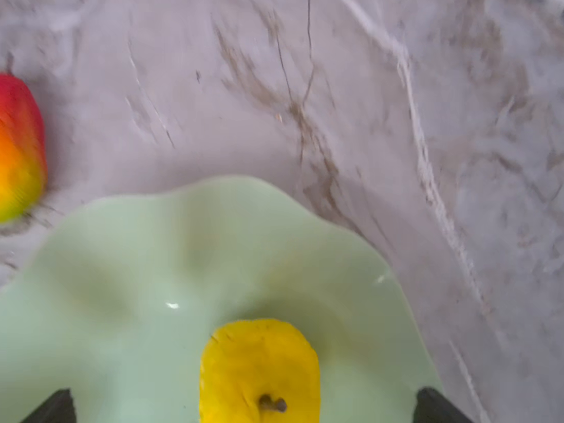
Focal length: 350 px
**Question:** After a horizontal flip (left swapped with right), which half of the image would the red-orange-yellow fruit at pixel (1, 126) be in, right or left?
[1] right
[2] left
**Answer:** [1] right

**Question:** Right or left: which direction should I push the mint fruit bowl at pixel (148, 270) to widen its gap from the photo's centre line?
[1] left
[2] right
**Answer:** [1] left

**Question:** Counting the yellow fruit at pixel (258, 372) and the red-orange-yellow fruit at pixel (1, 126), how many lie further right in the image than the red-orange-yellow fruit at pixel (1, 126): one or none?
[1] one
[2] none
**Answer:** [1] one

